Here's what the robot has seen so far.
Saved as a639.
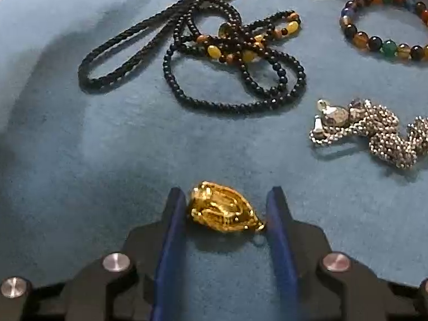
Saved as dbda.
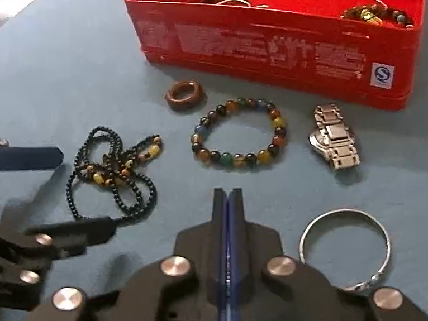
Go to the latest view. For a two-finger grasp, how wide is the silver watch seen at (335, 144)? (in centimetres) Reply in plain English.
Just about 2.7 centimeters.
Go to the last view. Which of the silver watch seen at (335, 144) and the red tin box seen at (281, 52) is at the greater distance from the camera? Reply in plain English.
The red tin box is the farther one.
